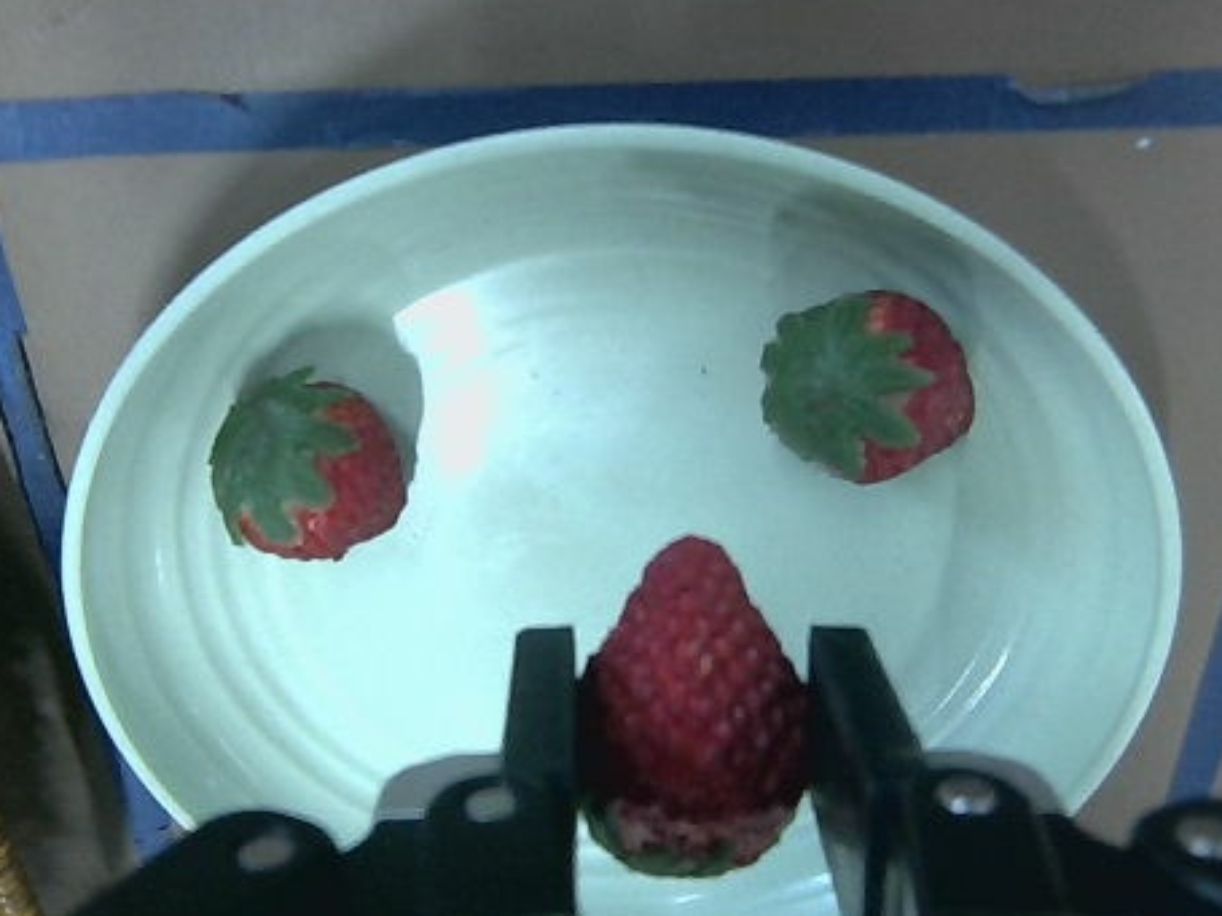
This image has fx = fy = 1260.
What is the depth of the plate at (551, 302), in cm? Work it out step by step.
True size ≈ 17.9 cm
Edges: (67, 506), (1161, 449)
Size in the image = √((1161 − 67)² + (506 − 449)²) = 1095 px
Depth = focal length × true size ÷ size in the image = 1260 × 17.9 ÷ 1095 = 20.6 cm
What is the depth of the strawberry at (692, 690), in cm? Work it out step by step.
True size ≈ 4.1 cm
Edges: (692, 538), (692, 874)
Size in the image = 874 − 538 = 336 px
Depth = focal length × true size ÷ size in the image = 1260 × 4.1 ÷ 336 = 15.4 cm
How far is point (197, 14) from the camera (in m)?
0.194
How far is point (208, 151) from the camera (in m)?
0.205
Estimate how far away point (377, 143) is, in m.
0.204
